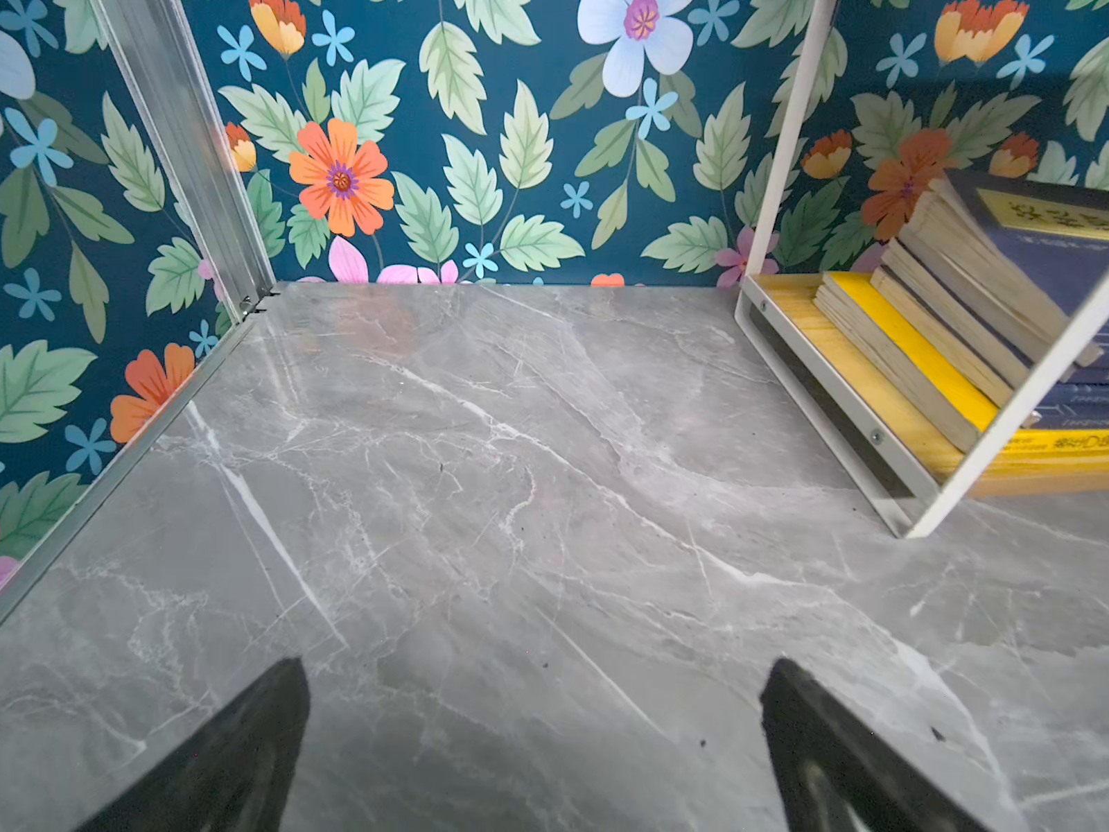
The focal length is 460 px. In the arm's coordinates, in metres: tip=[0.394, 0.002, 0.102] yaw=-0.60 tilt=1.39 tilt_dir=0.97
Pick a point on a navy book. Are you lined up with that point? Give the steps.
Navy book: at (1060, 229)
Spot straight below the gripper: (532, 828)
Error right in the picture ~ 0.275 m
Error up in the picture ~ 0.200 m
Picture right, in the arm's axes = (cos(yaw), sin(yaw)) = (cos(-0.60), sin(-0.60)) = (0.825, -0.565)
Picture up, in the arm's axes = (-sin(yaw), cos(yaw)) = (0.565, 0.825)
Move = error right * picture right + error up * picture up = 0.275 * (0.825, -0.565) + 0.200 * (0.565, 0.825) = (0.340, 0.010) m
Goal = tip + move = (0.394, 0.002) + (0.340, 0.010) = (0.734, 0.012) m
Distance to move = sqrt(0.340**2 + 0.010**2) = 0.340 m
Lined up (within 0.02 m)? 0.340 >= 0.02, so no
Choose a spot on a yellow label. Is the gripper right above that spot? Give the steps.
Yellow label: at (1019, 212)
Spot straight below the gripper: (532, 828)
Error right in the picture ~ 0.260 m
Error up in the picture ~ 0.212 m
Picture right, in the arm's axes = (cos(yaw), sin(yaw)) = (cos(-0.60), sin(-0.60)) = (0.825, -0.565)
Picture up, in the arm's axes = (-sin(yaw), cos(yaw)) = (0.565, 0.825)
Move = error right * picture right + error up * picture up = 0.260 * (0.825, -0.565) + 0.212 * (0.565, 0.825) = (0.334, 0.028) m
Goal = tip + move = (0.394, 0.002) + (0.334, 0.028) = (0.728, 0.030) m
Distance to move = sqrt(0.334**2 + 0.028**2) = 0.335 m
Lined up (within 0.02 m)? 0.335 >= 0.02, so no
